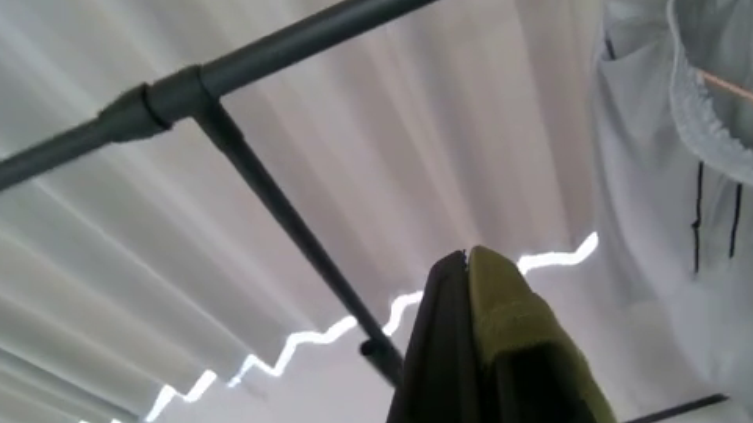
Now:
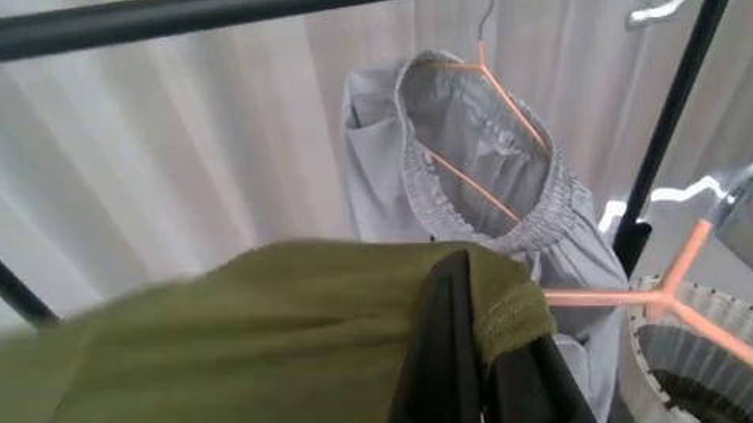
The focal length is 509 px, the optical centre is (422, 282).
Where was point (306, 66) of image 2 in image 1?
[513, 25]
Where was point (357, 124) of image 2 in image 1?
[611, 56]
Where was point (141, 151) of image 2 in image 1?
[366, 136]
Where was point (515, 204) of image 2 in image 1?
out of view
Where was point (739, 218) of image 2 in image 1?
out of view
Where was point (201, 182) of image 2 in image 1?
[416, 159]
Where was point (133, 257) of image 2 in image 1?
[361, 236]
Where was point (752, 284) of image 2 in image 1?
out of view
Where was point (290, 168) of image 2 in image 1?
[498, 134]
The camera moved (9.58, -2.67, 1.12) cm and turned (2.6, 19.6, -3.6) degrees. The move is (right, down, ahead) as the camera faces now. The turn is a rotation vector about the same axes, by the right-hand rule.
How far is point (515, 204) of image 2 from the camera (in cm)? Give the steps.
Match in image 1: out of view, so can't triangulate
Estimated depth ≈ 53.5 cm
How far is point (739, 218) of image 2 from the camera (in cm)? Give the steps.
Match in image 1: out of view, so can't triangulate
Estimated depth ≈ 170.7 cm
